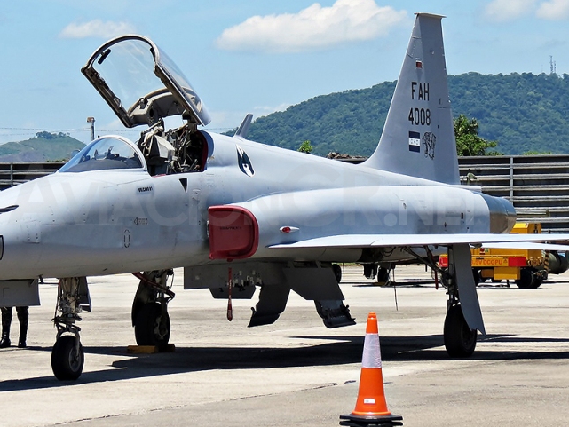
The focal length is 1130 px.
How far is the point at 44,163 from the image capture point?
4649 cm

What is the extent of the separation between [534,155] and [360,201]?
3776 cm

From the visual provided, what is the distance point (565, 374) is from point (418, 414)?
3713 millimetres

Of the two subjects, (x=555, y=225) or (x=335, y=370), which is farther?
(x=555, y=225)

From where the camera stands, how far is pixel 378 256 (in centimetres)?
1644

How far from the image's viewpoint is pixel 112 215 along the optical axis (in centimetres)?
1282

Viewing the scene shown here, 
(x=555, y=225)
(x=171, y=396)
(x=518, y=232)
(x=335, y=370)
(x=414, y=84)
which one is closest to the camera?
(x=171, y=396)

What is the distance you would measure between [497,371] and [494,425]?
14.4 ft

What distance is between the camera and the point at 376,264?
56.1 feet

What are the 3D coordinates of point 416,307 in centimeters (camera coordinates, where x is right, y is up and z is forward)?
(297, -211, 2547)

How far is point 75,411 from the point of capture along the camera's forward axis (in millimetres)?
10146

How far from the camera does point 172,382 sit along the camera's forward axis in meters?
12.5

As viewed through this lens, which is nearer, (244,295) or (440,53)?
(244,295)

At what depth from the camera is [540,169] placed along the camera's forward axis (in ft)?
166

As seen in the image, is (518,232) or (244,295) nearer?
(244,295)

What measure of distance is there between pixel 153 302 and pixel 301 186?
8.85ft

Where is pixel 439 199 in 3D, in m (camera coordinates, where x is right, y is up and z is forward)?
(2.42, 0.22, 17.64)

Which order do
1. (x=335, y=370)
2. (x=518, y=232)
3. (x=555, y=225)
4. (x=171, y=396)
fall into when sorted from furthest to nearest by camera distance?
(x=555, y=225) → (x=518, y=232) → (x=335, y=370) → (x=171, y=396)

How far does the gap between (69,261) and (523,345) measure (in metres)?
7.63

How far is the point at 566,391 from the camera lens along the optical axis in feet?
37.1

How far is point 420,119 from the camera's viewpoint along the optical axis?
19.4 metres

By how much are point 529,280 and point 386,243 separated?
776 inches

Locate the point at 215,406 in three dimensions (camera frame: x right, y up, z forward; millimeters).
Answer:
(-645, -1792, 10485)
